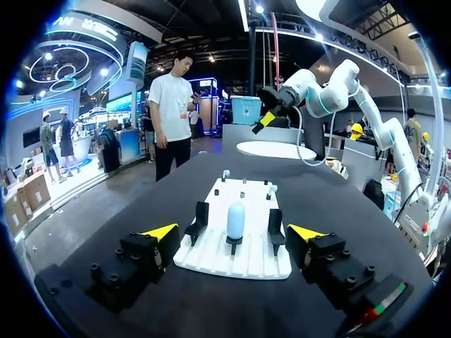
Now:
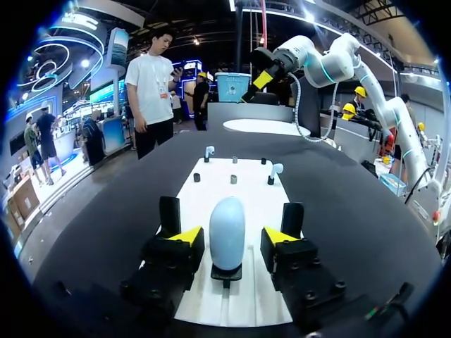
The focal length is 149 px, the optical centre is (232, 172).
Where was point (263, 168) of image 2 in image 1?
[264, 188]
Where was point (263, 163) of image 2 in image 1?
[265, 183]
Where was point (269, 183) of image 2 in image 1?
[267, 198]
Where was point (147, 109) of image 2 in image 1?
[168, 127]
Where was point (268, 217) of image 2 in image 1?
[262, 219]
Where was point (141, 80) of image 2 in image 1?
[164, 99]
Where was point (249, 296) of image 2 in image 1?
[245, 257]
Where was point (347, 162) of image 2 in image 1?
[340, 182]
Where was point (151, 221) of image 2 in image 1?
[186, 218]
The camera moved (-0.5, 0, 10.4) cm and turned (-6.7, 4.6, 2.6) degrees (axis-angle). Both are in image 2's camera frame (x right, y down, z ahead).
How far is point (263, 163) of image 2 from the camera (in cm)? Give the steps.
Same point in image 1: (265, 183)
Lens distortion: small
Corrected for the turn = (265, 183) rotated by (6.7, -4.6, -2.6) degrees = (253, 164)
Parallax in x = 253 - 263 = -10 px
Pixels from centre = 253 - 232 = 21 px
Depth = (focal length × move right - pixels from centre × move ahead) / parallax = (149 × (-0.5) - 21 × 10.4) / (-10) = (-74.5 - 218.4) / (-10) = -292.9 / (-10) = 29.3 cm
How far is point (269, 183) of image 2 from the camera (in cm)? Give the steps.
Same point in image 1: (267, 198)
Lens distortion: small
Corrected for the turn = (267, 198) rotated by (6.7, -4.6, -2.6) degrees = (255, 179)
Parallax in x = 255 - 269 = -14 px
Pixels from centre = 255 - 232 = 23 px
Depth = (focal length × move right - pixels from centre × move ahead) / parallax = (149 × (-0.5) - 23 × 10.4) / (-14) = (-74.5 - 239.2) / (-14) = -313.7 / (-14) = 22.4 cm
